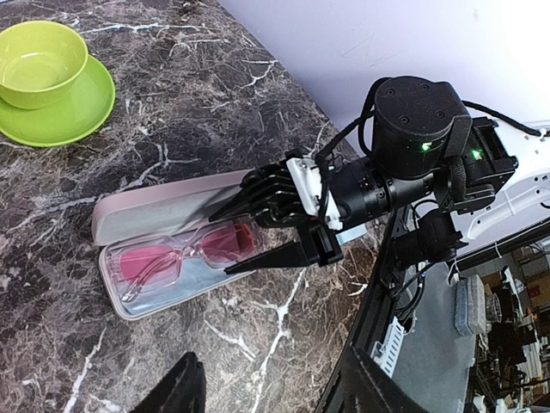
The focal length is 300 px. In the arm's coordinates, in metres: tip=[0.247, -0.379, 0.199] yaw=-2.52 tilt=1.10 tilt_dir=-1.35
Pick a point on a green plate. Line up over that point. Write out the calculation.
Green plate: at (67, 120)
Spot straight below the gripper: (144, 360)
Error right in the picture ≈ -0.135 m
Error up in the picture ≈ 0.210 m
Picture right, in the arm's axes = (cos(yaw), sin(yaw)) = (cos(-2.52), sin(-2.52)) = (-0.813, -0.582)
Picture up, in the arm's axes = (-sin(yaw), cos(yaw)) = (0.582, -0.813)
Move = error right × picture right + error up × picture up = -0.135 × (-0.813, -0.582) + 0.210 × (0.582, -0.813) = (0.232, -0.092) m
Goal = tip + move = (0.247, -0.379) + (0.232, -0.092) = (0.479, -0.471) m
Length of the move = √(0.232² + (-0.092)²) = 0.250 m
Lined up already (within 0.02 m)? 0.250 ≥ 0.02, so no
